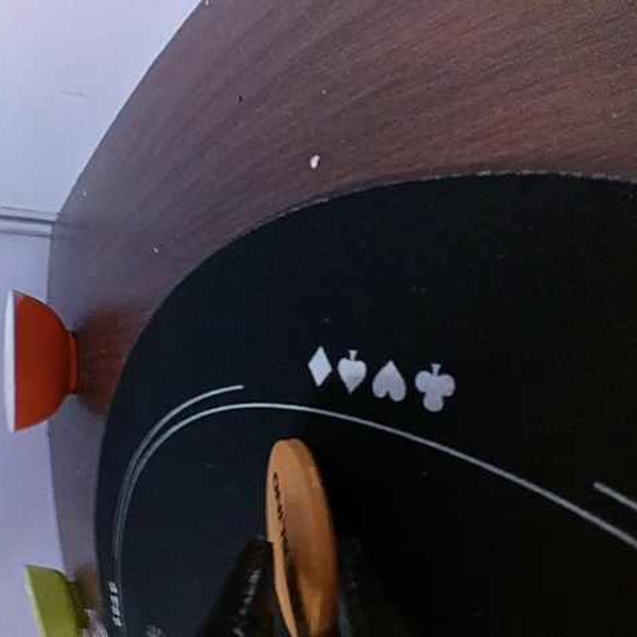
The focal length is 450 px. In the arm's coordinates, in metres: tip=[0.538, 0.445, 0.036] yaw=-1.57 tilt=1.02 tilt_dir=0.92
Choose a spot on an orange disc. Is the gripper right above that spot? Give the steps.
Orange disc: at (301, 534)
Spot straight below the gripper: (301, 556)
Gap right in the picture ≈ 0.006 m
Gap up in the picture ≈ 0.008 m
Picture right, in the arm's axes = (cos(yaw), sin(yaw)) = (cos(-1.57), sin(-1.57)) = (0.001, -1.000)
Picture up, in the arm's axes = (-sin(yaw), cos(yaw)) = (1.000, 0.001)
Move = gap right × picture right + gap up × picture up = 0.006 × (0.001, -1.000) + 0.008 × (1.000, 0.001) = (0.008, -0.006) m
Goal = tip + move = (0.538, 0.445) + (0.008, -0.006) = (0.546, 0.439) m
Length of the move = √(0.008² + (-0.006)²) = 0.010 m
Lined up (within 0.02 m)? 0.010 < 0.02, so yes
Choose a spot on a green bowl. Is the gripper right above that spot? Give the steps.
Green bowl: at (59, 613)
Spot straight below the gripper: (301, 556)
Gap right in the picture ≈ -0.381 m
Gap up in the picture ≈ -0.211 m
Picture right, in the arm's axes = (cos(yaw), sin(yaw)) = (cos(-1.57), sin(-1.57)) = (0.001, -1.000)
Picture up, in the arm's axes = (-sin(yaw), cos(yaw)) = (1.000, 0.001)
Move = gap right × picture right + gap up × picture up = -0.381 × (0.001, -1.000) + (-0.211) × (1.000, 0.001) = (-0.211, 0.381) m
Goal = tip + move = (0.538, 0.445) + (-0.211, 0.381) = (0.327, 0.826) m
Length of the move = √((-0.211)² + 0.381²) = 0.436 m
Lined up (within 0.02 m)? 0.436 ≥ 0.02, so no
